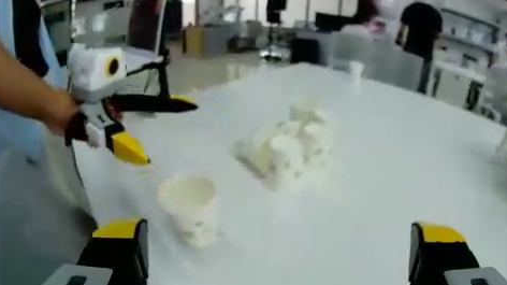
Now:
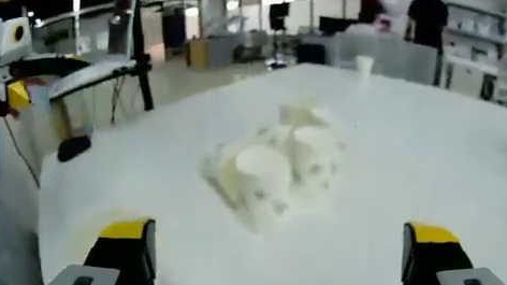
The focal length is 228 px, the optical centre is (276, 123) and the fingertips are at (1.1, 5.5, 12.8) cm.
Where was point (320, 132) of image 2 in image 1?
[322, 127]
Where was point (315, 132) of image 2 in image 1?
[318, 128]
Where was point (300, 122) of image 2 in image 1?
[307, 120]
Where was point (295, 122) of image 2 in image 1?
[303, 119]
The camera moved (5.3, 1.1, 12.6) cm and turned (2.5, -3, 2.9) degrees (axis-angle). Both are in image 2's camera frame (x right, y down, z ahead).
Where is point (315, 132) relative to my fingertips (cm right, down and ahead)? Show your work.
Same point in image 1: (318, 128)
Lens distortion: too large to triangulate
Depth by eye ~ 27.0 cm
Right of the camera ~ 4.7 cm
Down from the camera ~ 1.2 cm
Offset = (right, down, depth) - fingertips = (4.7, 1.2, 27.0) - (1.1, 5.5, 12.8) = (3.6, -4.3, 14.2) cm
Between the fingers? no
